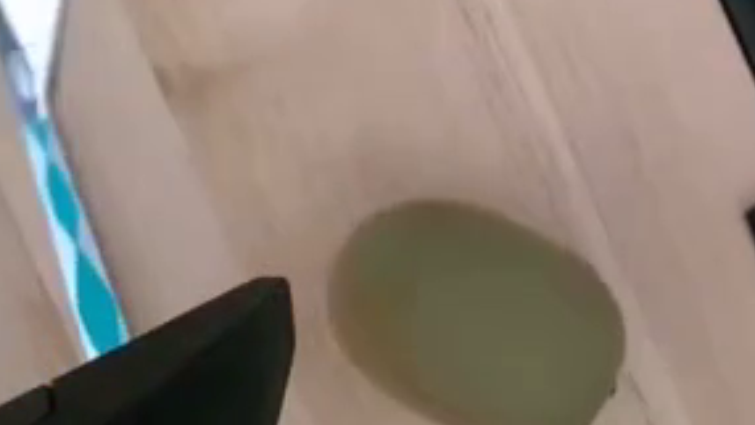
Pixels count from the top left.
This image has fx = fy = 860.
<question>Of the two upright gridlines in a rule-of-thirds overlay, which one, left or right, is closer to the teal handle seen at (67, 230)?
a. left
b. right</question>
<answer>a</answer>
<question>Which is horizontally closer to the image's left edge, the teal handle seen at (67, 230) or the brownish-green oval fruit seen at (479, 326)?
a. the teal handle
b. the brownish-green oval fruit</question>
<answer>a</answer>
